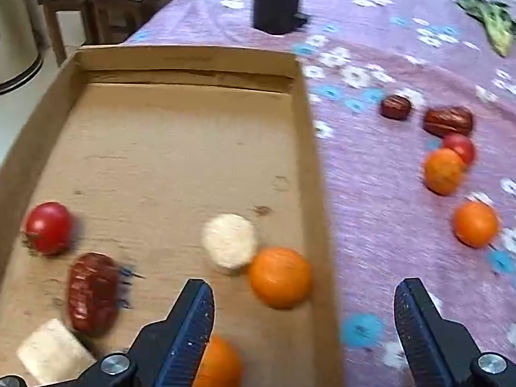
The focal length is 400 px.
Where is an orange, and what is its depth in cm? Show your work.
Location: (278, 272)
Edges: (249, 277), (311, 277)
Size in pixels = 311 - 249 = 62 px
Physical size ≈ 3.3 cm
Distance = focal length * physical size / size in pixels = 400 * 3.3 / 62 = 21.3 cm
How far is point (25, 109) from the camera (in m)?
1.41
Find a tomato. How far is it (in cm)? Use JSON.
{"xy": [47, 231], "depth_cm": 19.5}
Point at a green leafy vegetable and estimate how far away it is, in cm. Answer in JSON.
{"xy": [501, 27], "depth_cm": 48.2}
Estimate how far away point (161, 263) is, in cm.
21.6
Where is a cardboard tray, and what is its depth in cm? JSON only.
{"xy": [150, 139], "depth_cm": 28.1}
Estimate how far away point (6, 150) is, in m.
1.25
